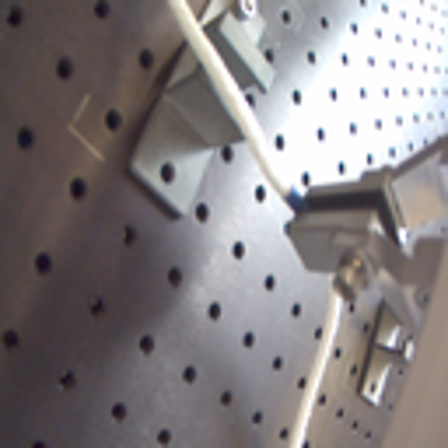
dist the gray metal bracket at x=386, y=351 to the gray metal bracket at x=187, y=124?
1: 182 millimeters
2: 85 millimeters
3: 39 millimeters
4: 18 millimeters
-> 1: 182 millimeters
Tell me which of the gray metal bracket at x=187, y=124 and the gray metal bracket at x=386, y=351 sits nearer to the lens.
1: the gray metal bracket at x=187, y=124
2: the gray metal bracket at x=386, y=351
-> 1: the gray metal bracket at x=187, y=124
